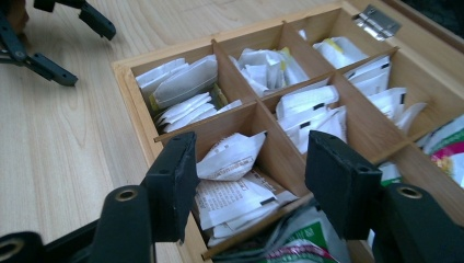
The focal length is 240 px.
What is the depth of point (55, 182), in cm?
20.0
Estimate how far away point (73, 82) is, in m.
0.244
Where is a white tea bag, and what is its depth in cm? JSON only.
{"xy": [232, 157], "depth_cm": 16.1}
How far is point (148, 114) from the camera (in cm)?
15.1
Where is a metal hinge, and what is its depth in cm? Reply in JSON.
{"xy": [377, 20], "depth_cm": 21.8}
